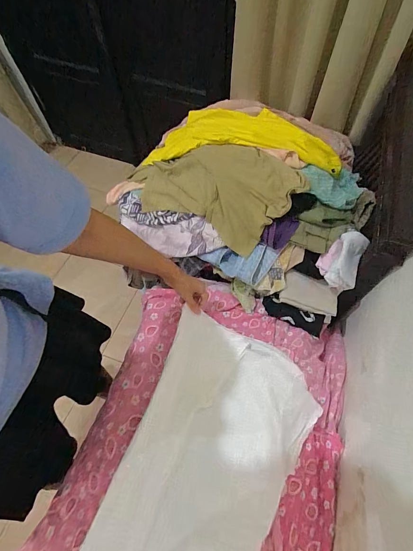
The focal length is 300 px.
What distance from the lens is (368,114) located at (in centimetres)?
99.9

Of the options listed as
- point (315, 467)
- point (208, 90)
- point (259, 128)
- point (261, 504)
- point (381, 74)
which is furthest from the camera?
point (208, 90)

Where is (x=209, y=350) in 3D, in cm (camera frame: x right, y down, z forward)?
(1.0, 14.8, 62.0)

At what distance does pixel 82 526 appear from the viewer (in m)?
0.530

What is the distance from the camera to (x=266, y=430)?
55.6 cm

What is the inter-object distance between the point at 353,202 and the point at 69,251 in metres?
0.670

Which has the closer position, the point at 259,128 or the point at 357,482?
the point at 357,482

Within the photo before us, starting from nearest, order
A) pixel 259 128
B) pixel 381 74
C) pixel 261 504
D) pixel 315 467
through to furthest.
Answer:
pixel 261 504 → pixel 315 467 → pixel 259 128 → pixel 381 74

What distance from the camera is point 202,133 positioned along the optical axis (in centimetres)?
77.1

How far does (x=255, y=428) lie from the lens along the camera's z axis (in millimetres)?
556

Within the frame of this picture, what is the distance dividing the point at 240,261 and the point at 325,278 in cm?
19.7

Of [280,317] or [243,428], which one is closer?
[243,428]

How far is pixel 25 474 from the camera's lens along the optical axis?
0.706 metres

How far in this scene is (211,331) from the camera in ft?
2.095

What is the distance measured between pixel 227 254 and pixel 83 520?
0.565m

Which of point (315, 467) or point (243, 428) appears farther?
point (315, 467)

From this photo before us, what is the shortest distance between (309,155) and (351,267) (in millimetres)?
293

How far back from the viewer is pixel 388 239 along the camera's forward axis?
24.35 inches

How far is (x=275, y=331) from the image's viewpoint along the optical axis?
27.89 inches

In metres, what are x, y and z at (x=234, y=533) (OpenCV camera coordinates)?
(0.047, 0.398, 0.490)

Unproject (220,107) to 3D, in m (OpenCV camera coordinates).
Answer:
(0.047, -0.523, 0.888)

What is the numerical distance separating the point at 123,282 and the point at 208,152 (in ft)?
2.511

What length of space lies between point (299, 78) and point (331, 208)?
715 mm
